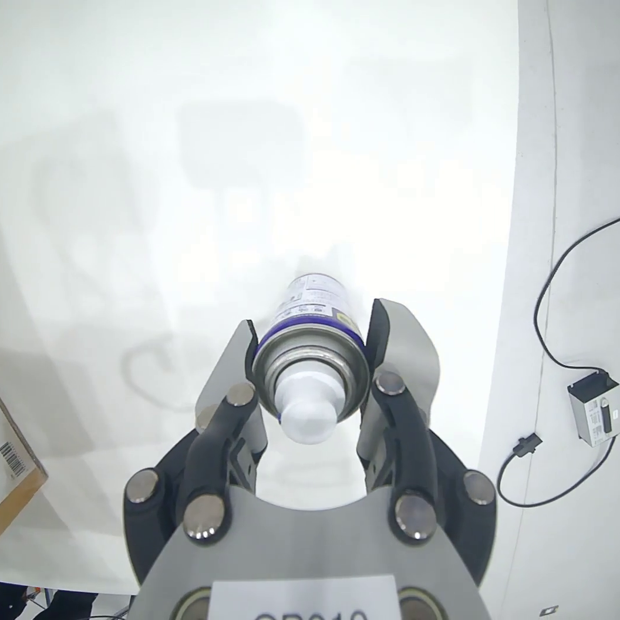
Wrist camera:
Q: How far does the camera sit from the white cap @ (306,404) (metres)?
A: 0.077 m
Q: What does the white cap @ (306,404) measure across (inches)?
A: 0.8 in
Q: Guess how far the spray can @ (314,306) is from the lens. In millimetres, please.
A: 108 mm
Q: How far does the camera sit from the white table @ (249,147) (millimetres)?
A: 157 mm
